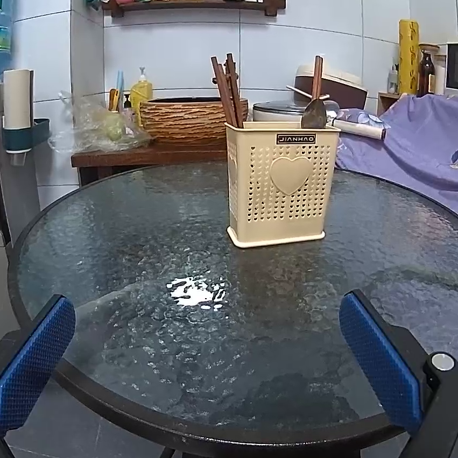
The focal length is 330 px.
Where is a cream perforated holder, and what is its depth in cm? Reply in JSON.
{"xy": [279, 163], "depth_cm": 39.9}
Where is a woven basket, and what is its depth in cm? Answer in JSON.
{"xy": [192, 119], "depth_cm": 100.4}
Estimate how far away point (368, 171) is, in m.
0.959
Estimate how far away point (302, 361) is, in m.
0.247
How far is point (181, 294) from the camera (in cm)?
34.4
